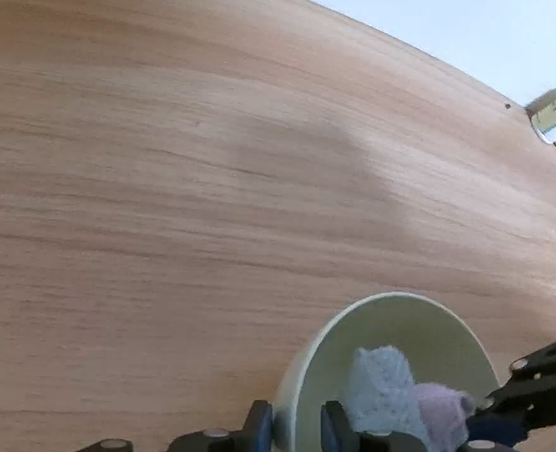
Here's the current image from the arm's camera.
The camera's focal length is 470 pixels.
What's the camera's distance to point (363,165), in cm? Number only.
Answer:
29.9
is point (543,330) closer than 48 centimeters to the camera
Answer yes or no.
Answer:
yes
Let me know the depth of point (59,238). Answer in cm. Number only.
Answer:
19.0
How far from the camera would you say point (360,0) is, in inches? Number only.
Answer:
14.0
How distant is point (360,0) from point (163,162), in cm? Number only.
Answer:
23.8
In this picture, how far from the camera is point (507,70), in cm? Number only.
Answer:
42.2
